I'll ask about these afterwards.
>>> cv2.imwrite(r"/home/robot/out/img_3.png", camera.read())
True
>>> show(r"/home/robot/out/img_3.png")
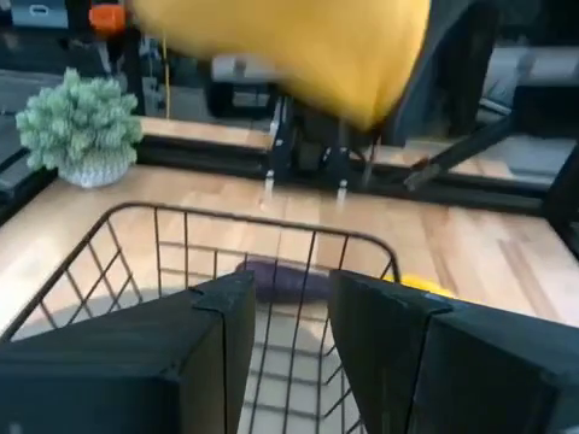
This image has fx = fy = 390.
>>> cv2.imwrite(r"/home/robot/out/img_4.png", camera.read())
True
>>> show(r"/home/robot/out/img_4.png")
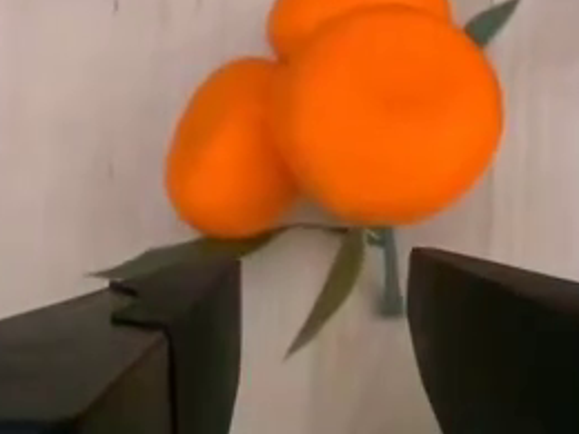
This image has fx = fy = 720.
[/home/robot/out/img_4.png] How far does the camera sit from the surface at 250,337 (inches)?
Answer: 7.8
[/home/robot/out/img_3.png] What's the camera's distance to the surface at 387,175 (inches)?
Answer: 25.8
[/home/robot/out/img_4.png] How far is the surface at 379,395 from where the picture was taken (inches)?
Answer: 7.8
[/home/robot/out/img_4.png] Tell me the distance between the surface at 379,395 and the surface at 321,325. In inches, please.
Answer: 0.9
